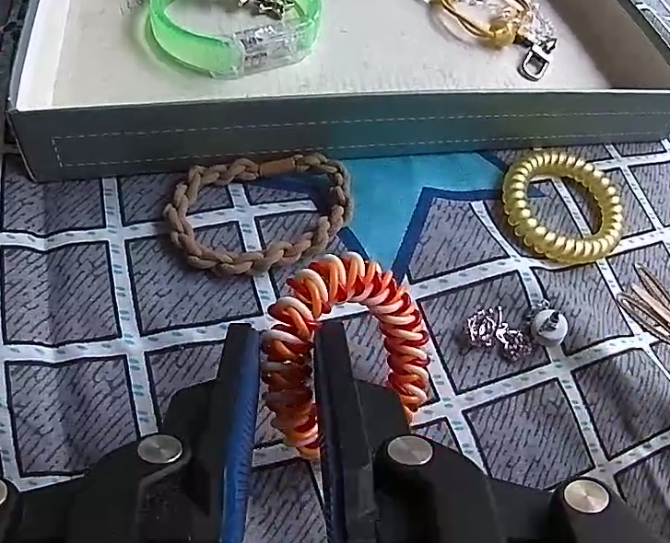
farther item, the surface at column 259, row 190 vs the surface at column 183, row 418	The surface at column 259, row 190
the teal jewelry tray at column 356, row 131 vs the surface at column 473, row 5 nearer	The teal jewelry tray at column 356, row 131
